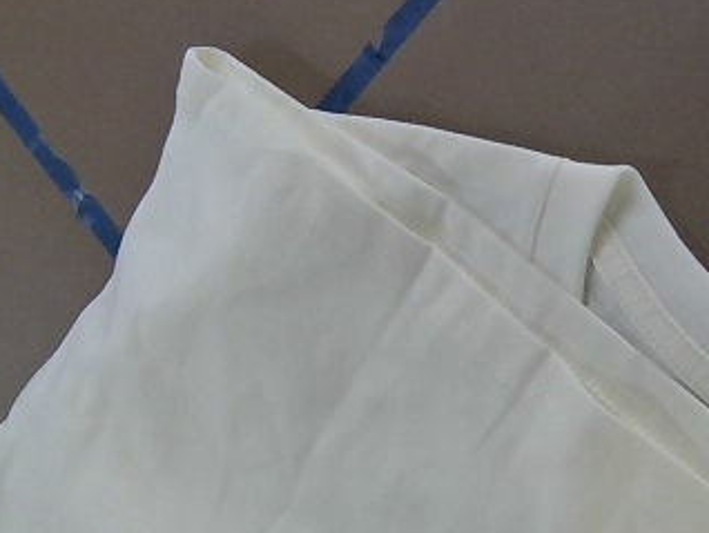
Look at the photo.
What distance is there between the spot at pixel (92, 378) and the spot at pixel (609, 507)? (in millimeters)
210
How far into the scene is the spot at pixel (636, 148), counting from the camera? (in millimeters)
314
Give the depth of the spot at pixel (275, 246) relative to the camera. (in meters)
0.38
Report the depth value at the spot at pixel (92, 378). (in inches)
16
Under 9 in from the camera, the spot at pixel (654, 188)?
nope
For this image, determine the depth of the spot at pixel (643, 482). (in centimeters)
31
